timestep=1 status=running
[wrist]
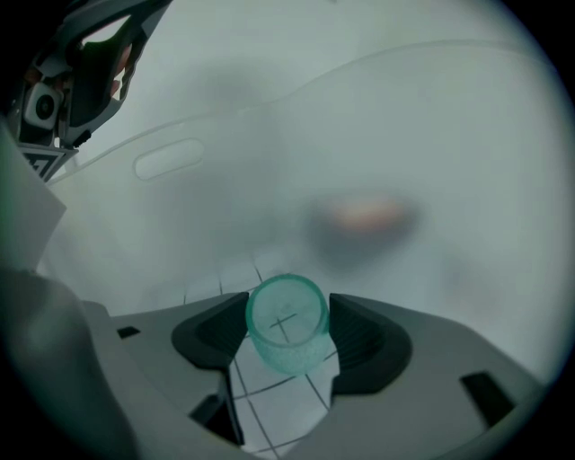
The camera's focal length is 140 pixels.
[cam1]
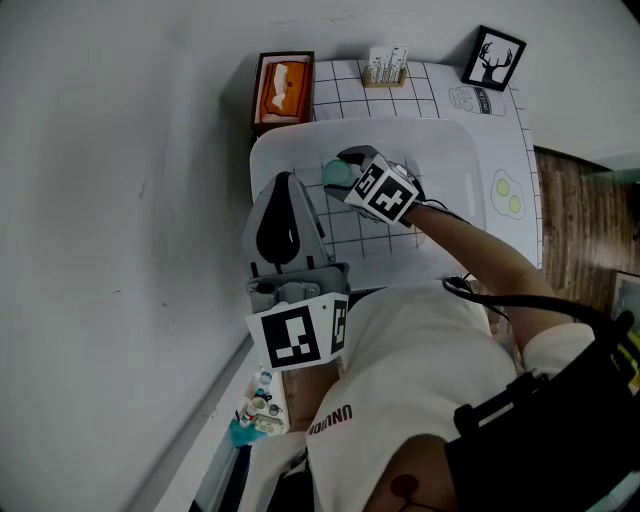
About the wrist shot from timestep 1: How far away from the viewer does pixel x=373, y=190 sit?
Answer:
Roughly 228 millimetres.
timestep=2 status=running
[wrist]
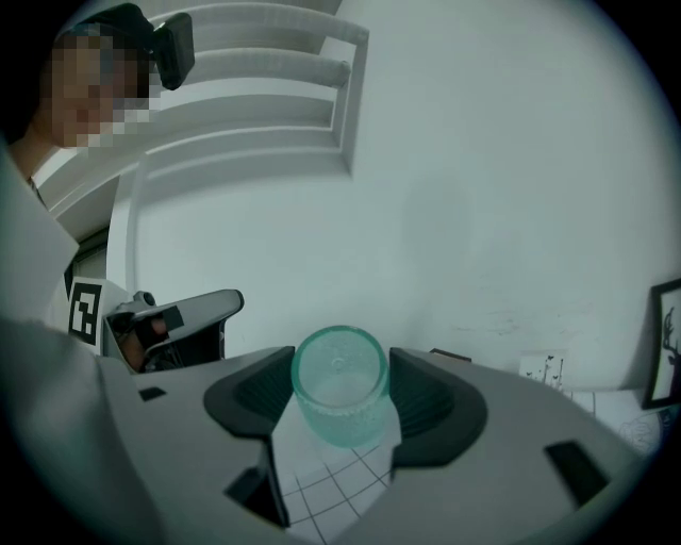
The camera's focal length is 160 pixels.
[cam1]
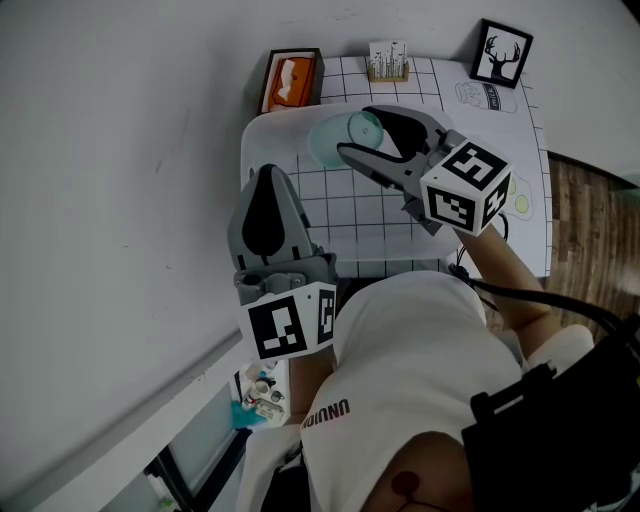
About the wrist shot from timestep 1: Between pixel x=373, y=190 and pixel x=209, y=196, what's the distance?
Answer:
About 271 millimetres.
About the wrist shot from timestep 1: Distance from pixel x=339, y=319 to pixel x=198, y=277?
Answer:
212 millimetres or so.
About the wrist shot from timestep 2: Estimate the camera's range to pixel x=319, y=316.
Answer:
Roughly 524 millimetres.
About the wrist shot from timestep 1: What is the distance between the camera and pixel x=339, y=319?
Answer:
74 millimetres, roughly.
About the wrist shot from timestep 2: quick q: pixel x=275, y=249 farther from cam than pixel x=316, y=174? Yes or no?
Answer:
no
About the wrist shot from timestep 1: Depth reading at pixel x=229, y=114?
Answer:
124 millimetres from the camera.
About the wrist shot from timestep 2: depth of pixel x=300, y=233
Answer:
Its depth is about 549 millimetres.
